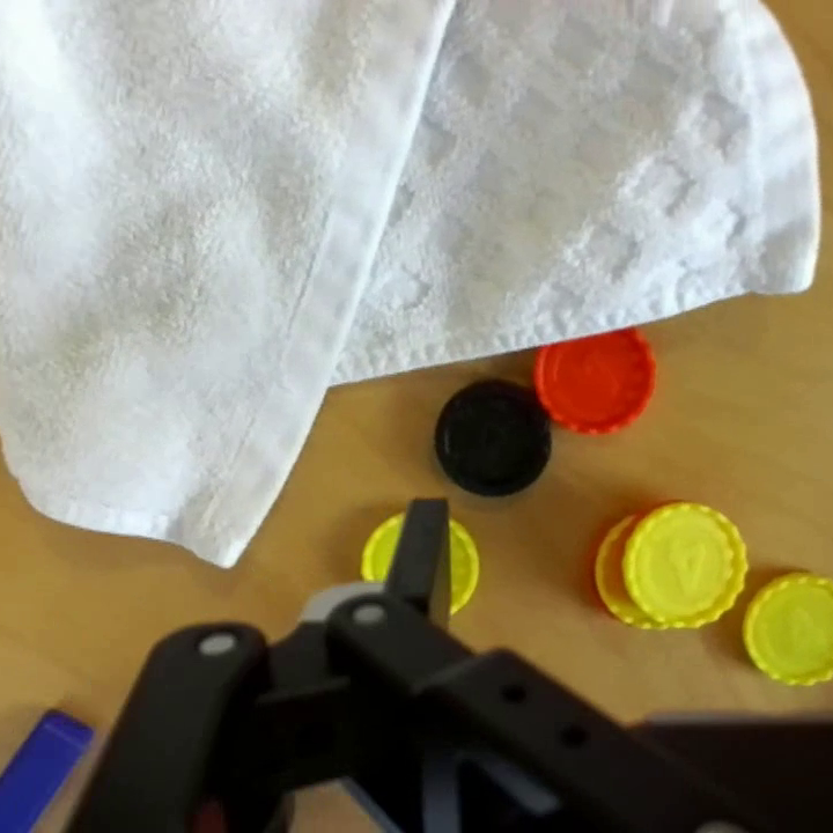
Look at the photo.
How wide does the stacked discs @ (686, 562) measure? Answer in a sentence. I'd estimate 3.9cm.
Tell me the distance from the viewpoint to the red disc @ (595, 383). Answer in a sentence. The depth is 22.4cm.
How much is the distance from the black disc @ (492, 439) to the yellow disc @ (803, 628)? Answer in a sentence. They're about 10.0cm apart.
